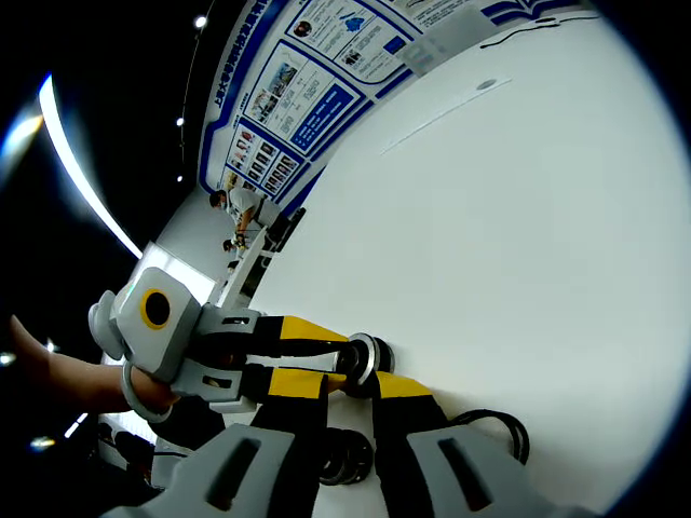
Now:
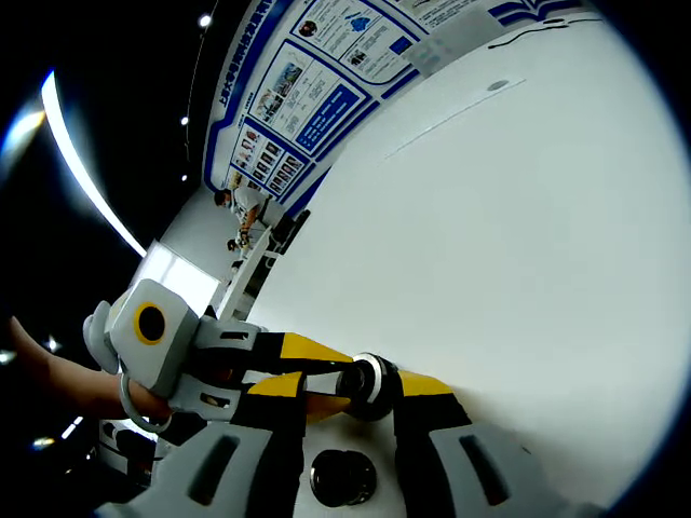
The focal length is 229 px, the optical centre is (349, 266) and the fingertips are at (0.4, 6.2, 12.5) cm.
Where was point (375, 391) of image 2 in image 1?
[367, 371]
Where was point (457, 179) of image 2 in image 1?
[448, 173]
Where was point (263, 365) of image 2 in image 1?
[264, 347]
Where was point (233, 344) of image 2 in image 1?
[235, 329]
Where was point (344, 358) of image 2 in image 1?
[341, 338]
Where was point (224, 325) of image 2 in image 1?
[225, 312]
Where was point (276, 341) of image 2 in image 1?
[276, 324]
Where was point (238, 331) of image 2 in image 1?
[239, 317]
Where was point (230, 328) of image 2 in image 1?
[232, 314]
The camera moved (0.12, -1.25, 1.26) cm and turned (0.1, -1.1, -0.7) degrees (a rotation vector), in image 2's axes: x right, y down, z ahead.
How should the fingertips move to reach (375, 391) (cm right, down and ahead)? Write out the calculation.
Match in image 1: (367, 371)
Lens distortion: too large to triangulate
Depth by eye ≈ 11.2 cm
Right of the camera ≈ 1.4 cm
Down from the camera ≈ 6.9 cm
From the fingertips = (right, down, depth) − fingertips = (1.4, 6.9, 11.2) − (0.4, 6.2, 12.5) = (1.0, 0.7, -1.3) cm
Between the fingers? yes
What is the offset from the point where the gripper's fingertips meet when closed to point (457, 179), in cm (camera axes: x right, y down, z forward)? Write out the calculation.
Match in image 1: (448, 173)
Lens distortion: too large to triangulate
Depth by eye ≈ 18.6 cm
Right of the camera ≈ 10.0 cm
Down from the camera ≈ -8.1 cm
From the fingertips = (right, down, depth) − fingertips = (10.0, -8.1, 18.6) − (0.4, 6.2, 12.5) = (9.6, -14.3, 6.1) cm
Between the fingers? no
